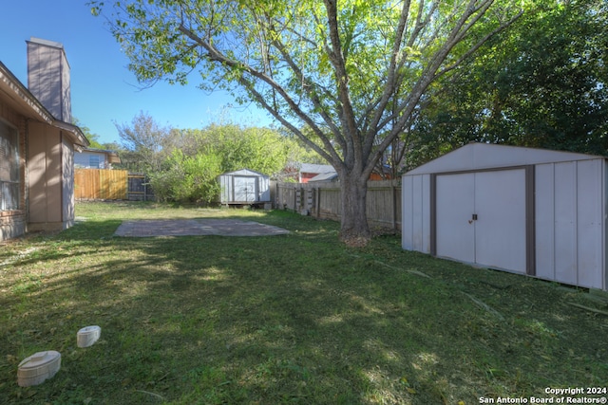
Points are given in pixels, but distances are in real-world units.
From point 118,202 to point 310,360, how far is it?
21021mm

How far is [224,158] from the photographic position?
20281 millimetres

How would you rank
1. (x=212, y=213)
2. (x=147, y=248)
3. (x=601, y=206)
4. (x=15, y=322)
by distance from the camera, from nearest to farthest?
(x=15, y=322) → (x=601, y=206) → (x=147, y=248) → (x=212, y=213)

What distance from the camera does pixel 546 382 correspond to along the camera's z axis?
2.19m

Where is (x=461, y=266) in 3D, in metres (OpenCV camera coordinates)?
(2.64, 1.07, 5.41)

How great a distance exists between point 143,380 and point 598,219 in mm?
5114

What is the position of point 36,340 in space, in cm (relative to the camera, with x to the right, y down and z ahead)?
(-213, 110, 256)

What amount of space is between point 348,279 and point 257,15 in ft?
18.5

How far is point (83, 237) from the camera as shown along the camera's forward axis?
704 centimetres

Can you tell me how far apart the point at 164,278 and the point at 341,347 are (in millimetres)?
2710

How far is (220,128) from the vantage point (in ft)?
73.9

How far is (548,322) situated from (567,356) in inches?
27.4

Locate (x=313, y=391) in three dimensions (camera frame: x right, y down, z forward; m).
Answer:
(0.06, 1.18, 2.01)

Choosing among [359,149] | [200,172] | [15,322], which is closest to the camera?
[15,322]

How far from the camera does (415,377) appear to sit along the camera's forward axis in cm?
220

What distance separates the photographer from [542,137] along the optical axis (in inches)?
302

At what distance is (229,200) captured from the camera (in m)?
17.2

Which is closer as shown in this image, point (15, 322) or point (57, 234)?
point (15, 322)

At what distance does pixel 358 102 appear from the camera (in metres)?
10.9

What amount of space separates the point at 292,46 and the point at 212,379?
24.9ft

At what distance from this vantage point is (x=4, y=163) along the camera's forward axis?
660cm

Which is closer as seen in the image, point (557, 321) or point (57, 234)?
point (557, 321)
